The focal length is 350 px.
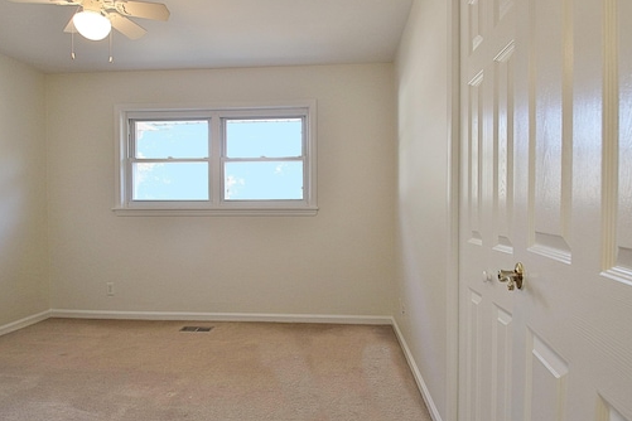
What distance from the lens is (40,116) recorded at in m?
3.68

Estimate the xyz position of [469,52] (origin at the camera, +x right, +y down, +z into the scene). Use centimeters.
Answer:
(61, -63, 140)

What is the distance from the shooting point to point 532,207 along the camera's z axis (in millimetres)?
899

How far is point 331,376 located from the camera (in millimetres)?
2406

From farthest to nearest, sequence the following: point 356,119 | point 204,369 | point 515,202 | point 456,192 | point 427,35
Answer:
point 356,119
point 204,369
point 427,35
point 456,192
point 515,202

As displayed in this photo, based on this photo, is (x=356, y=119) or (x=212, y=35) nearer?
(x=212, y=35)

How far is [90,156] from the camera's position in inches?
146

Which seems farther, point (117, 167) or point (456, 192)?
point (117, 167)

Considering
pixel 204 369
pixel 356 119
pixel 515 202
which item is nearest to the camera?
pixel 515 202

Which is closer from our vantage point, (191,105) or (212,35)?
(212,35)

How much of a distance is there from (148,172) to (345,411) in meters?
3.12

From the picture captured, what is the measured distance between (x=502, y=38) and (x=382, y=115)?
8.12 feet

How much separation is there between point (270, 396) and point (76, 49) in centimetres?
337

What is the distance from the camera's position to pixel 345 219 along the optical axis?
3.56 meters

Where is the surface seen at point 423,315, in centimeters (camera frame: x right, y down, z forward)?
(66, 65, 215)

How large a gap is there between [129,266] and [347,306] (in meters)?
2.35

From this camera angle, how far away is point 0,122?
3236 millimetres

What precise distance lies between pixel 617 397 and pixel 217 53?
3.52 metres

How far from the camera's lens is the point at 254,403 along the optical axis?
6.74 feet

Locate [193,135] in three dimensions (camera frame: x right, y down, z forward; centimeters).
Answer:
(-132, -81, 375)

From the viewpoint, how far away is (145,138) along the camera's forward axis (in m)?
3.78

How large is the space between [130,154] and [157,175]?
1.19ft

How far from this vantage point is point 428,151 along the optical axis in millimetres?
2000
